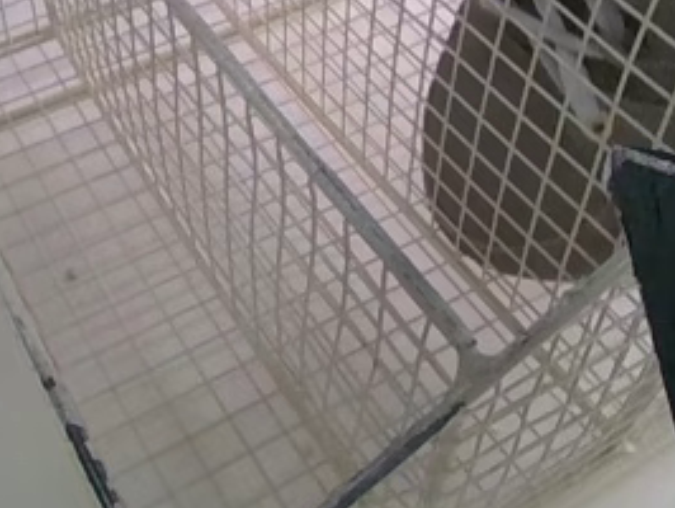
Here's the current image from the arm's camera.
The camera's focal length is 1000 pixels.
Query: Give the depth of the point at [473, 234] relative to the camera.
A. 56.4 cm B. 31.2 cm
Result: B
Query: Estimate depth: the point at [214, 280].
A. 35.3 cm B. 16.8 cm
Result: A
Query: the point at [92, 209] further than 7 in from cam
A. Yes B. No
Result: A
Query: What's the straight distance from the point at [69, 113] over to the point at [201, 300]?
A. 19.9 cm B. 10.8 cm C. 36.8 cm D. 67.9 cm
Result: B
